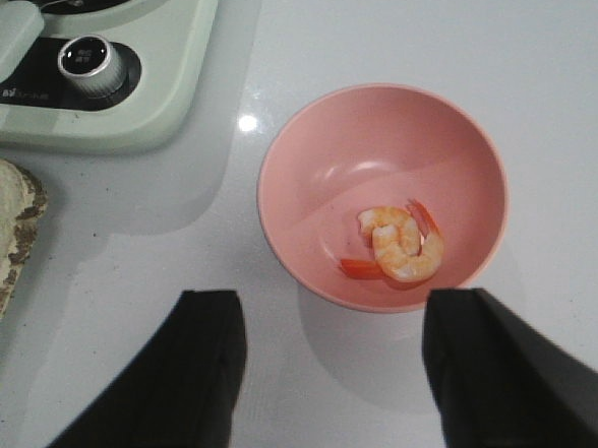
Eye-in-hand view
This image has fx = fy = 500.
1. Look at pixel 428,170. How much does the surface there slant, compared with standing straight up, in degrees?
around 47°
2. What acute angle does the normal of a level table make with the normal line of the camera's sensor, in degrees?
around 21°
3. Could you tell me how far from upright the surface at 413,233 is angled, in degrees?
around 75°
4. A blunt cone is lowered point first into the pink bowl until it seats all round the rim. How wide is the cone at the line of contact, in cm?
around 12.6 cm
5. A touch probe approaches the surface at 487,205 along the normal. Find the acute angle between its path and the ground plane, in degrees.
around 31°
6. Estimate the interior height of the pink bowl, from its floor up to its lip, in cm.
around 4.9 cm
